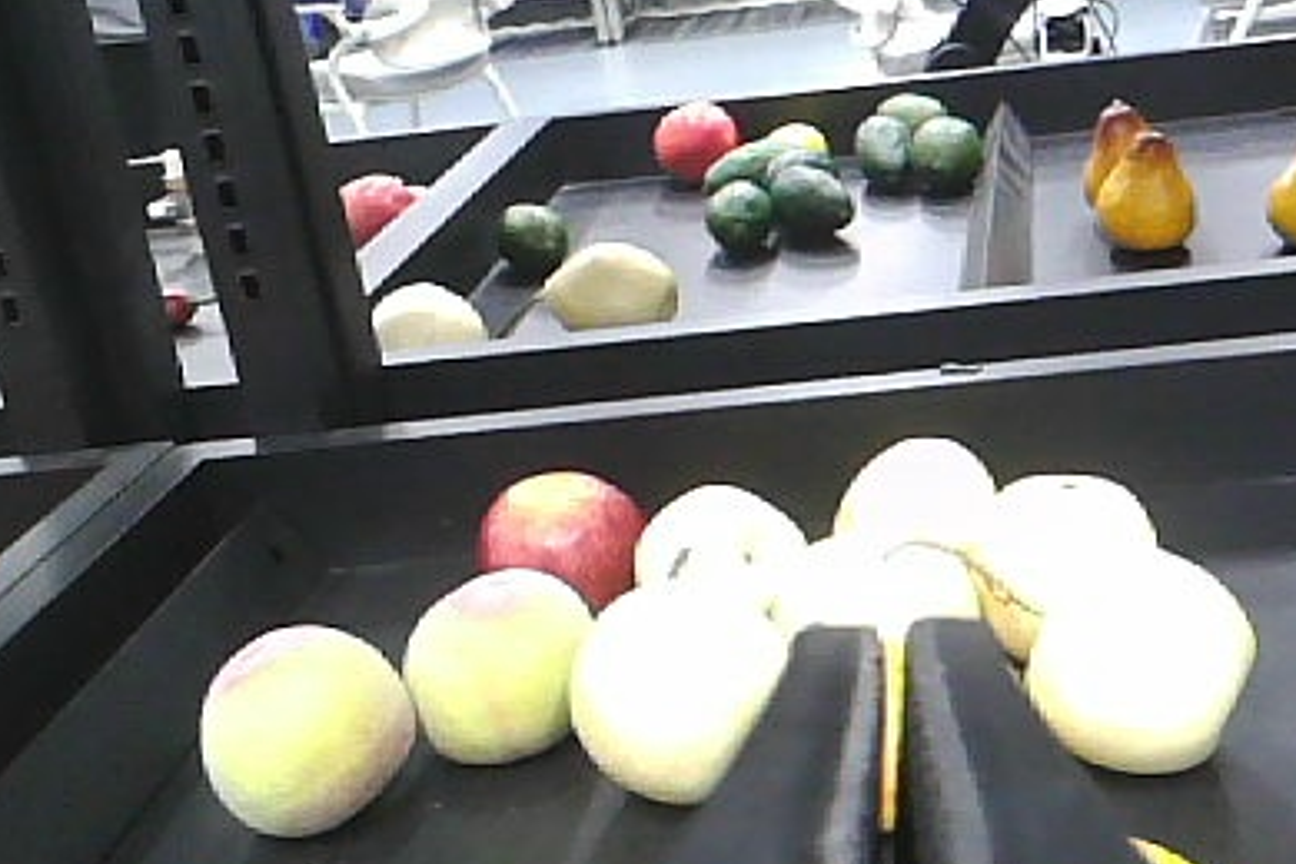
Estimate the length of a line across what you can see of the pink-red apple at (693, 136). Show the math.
Real size ≈ 7.6 cm
Endpoints: (666, 167), (720, 108)
Apparent size = √((720 - 666)² + (167 - 108)²) = 80 px
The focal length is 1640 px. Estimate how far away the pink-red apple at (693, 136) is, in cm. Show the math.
Distance = focal length · real size / apparent size = 1640 · 7.6 / 80 = 155.8 cm
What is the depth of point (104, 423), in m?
0.913
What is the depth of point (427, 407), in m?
0.949
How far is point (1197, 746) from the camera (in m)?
0.591
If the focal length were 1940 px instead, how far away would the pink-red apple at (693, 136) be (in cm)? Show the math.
Distance = focal length · real size / apparent size = 1940 · 7.6 / 80 = 184.3 cm
